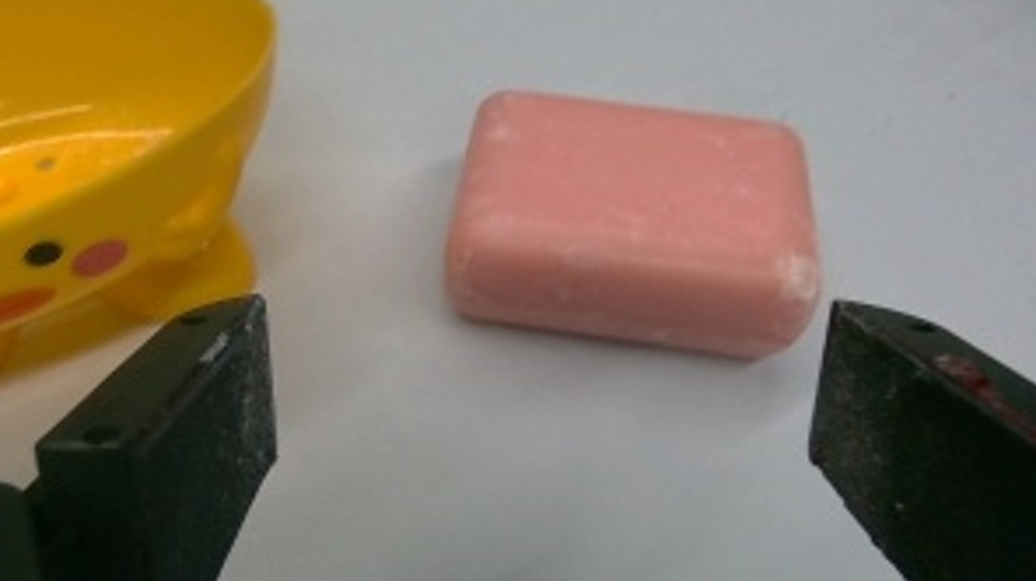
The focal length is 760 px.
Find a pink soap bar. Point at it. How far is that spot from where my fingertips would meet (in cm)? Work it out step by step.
Where the fingertips would meet: at (534, 351), depth ≈ 11.4 cm
Pink soap bar: at (631, 236), depth ≈ 15.4 cm
Forward = object depth - fingertip depth = 15.4 - 11.4 = 4.0 cm
Right of the fingertips ≈ 2.3 cm
Down from the fingertips ≈ -2.1 cm
Total distance = √(forward² + right² + down²) = √(4.0² + 2.3² + (-2.1)²) = 5.1 cm
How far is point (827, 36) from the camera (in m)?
0.242
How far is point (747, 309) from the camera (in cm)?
15.3
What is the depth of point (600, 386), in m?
0.167
